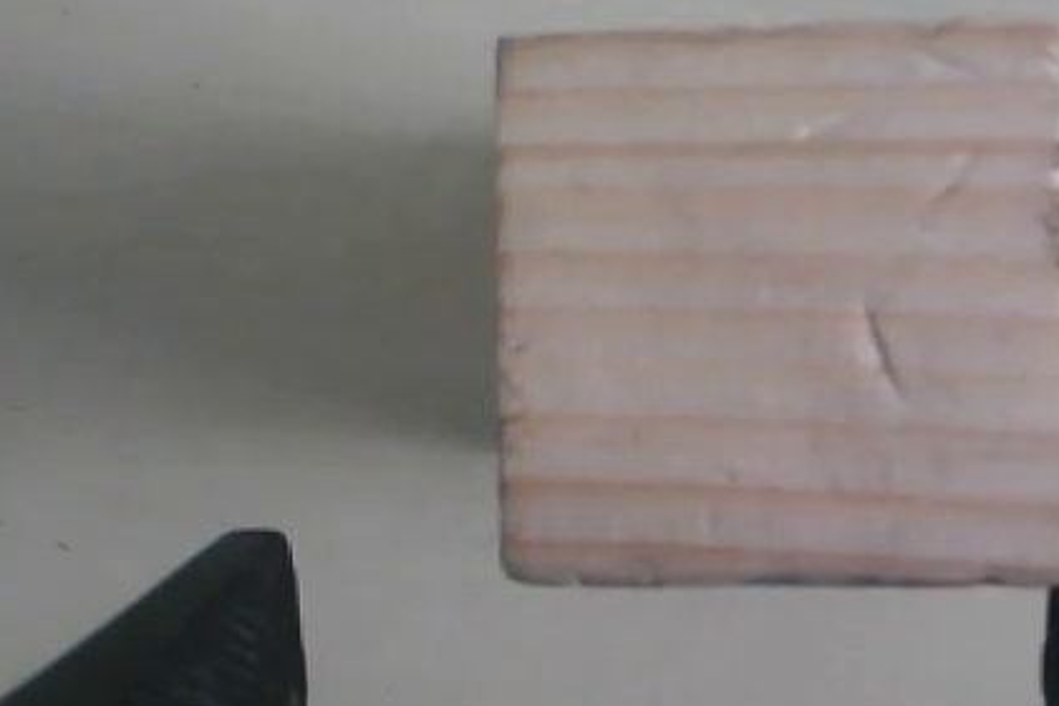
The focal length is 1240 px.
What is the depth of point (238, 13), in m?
0.31
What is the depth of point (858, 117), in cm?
10.1
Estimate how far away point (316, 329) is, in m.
0.30
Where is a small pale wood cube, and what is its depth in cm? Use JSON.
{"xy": [790, 318], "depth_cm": 9.9}
